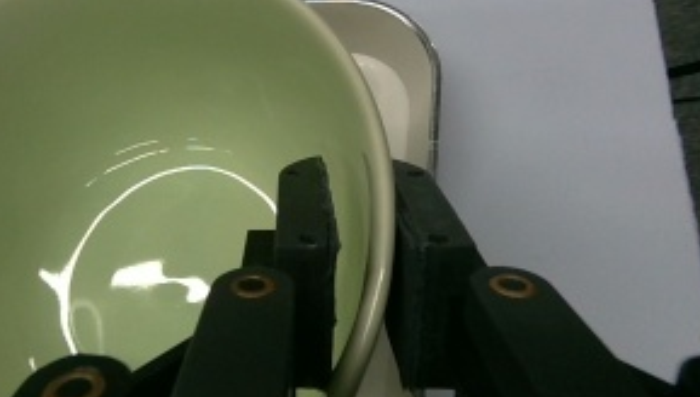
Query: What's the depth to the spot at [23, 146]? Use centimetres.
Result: 12.2 cm from the camera.
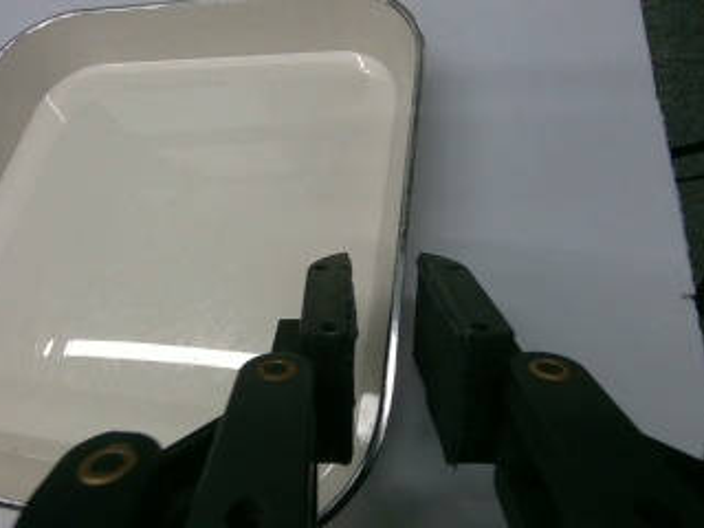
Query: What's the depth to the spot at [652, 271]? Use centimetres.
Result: 11.2 cm from the camera.
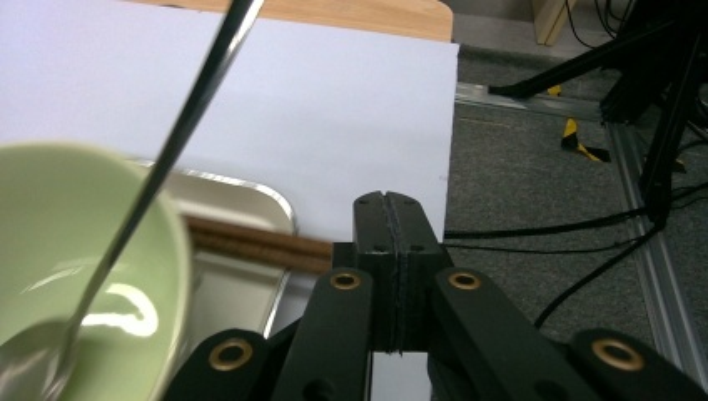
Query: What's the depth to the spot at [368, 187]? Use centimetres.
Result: 19.0 cm from the camera.
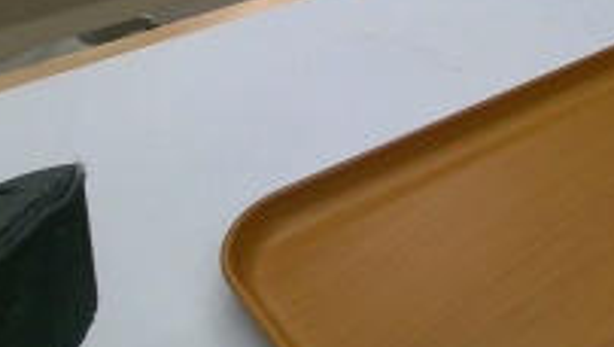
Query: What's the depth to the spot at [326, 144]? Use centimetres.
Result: 28.3 cm from the camera.
